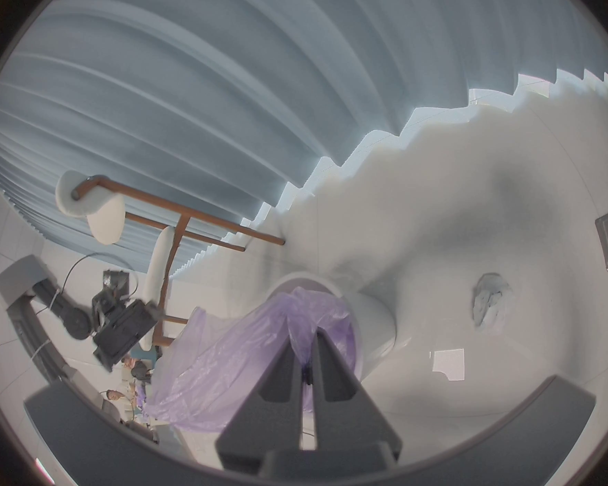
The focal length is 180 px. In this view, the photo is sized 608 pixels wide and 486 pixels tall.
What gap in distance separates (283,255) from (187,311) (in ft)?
4.749

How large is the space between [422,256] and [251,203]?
795 mm

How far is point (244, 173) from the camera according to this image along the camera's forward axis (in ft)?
2.181

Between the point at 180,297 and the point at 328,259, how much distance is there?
208.6 centimetres

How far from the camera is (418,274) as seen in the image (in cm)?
35.9

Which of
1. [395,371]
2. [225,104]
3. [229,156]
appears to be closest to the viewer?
[395,371]

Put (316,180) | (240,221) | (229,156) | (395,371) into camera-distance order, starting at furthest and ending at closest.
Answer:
1. (240,221)
2. (316,180)
3. (229,156)
4. (395,371)

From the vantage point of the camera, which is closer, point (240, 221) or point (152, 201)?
point (152, 201)

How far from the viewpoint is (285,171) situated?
2.063 ft

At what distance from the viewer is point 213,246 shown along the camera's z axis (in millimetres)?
1350

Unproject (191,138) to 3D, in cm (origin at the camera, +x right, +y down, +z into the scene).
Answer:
(-39.0, -35.7, 49.6)

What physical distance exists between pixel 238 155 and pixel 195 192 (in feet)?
0.935

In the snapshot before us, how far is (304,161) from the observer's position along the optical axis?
2.125 ft

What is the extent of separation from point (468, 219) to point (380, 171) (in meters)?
0.296

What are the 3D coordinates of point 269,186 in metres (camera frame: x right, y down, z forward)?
(-0.150, -0.247, 0.753)

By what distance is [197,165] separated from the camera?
1.838 feet

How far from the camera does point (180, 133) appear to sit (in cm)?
46.9

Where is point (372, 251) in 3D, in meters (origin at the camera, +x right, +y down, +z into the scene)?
(0.185, 0.024, 0.459)

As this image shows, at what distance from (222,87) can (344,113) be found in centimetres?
36.8

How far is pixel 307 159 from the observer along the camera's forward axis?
650 millimetres

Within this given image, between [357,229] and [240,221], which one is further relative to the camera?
[240,221]

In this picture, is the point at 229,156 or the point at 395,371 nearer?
the point at 395,371

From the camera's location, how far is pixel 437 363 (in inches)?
10.51
